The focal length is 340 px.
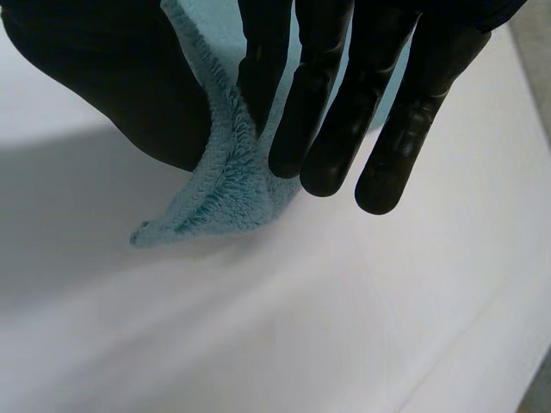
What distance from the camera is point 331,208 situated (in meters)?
0.269

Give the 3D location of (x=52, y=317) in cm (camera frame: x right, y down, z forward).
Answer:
(-11.1, 5.7, 16.9)

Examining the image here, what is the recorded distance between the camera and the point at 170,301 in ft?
0.655

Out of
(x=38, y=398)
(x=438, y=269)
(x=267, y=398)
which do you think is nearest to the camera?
(x=38, y=398)

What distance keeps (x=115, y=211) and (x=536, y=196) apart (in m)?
0.617

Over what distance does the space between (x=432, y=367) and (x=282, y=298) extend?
0.638 feet

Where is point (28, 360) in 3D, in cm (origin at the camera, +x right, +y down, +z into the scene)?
(-11.8, 7.6, 16.3)

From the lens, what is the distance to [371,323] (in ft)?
0.936

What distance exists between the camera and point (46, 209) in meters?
0.171

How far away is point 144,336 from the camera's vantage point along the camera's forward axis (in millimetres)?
190

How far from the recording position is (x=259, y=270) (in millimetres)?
232

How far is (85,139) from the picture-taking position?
182 mm

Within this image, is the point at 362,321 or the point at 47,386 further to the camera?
the point at 362,321

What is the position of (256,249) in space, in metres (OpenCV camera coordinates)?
(-0.010, 0.031, 0.231)

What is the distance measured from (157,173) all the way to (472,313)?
0.373m

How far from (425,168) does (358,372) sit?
0.232 meters

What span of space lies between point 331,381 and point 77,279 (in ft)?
0.638

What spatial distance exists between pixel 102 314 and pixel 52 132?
0.099 m

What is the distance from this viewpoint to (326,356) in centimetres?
25.7

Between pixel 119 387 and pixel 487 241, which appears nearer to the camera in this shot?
pixel 119 387

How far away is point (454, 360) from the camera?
34.7 centimetres

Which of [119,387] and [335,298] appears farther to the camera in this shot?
[335,298]

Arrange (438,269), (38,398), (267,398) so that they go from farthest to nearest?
1. (438,269)
2. (267,398)
3. (38,398)
